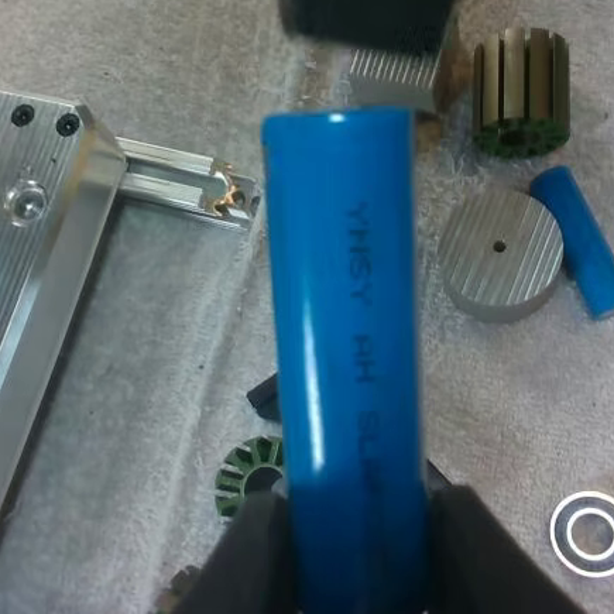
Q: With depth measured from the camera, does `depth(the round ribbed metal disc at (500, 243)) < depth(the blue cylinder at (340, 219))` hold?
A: no
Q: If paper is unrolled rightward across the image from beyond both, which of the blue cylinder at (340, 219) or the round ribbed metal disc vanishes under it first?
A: the blue cylinder
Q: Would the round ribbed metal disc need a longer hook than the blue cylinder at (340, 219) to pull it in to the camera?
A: yes
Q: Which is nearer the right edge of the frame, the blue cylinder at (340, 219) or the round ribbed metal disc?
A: the round ribbed metal disc
